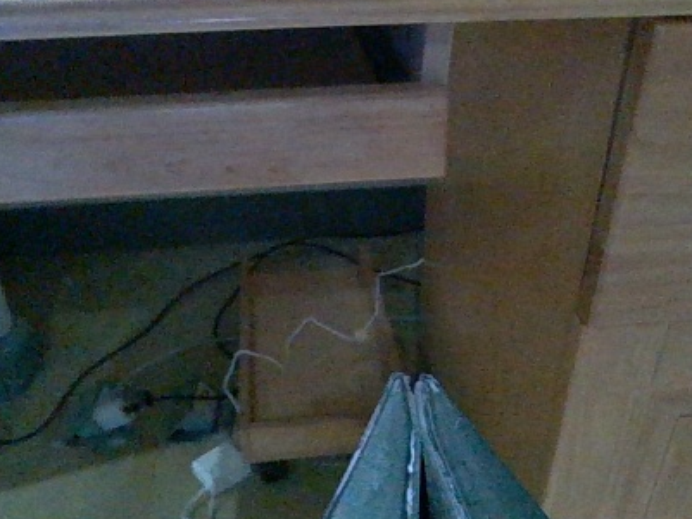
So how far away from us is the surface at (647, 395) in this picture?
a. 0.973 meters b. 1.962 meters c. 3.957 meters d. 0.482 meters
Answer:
d.
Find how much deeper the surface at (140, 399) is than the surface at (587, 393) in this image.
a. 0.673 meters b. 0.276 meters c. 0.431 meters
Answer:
a.
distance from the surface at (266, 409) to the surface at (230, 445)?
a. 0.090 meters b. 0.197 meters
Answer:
a.
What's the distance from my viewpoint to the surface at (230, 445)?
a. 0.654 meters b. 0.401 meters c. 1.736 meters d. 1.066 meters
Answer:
d.
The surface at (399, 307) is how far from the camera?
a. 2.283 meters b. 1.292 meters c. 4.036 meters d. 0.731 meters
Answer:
b.
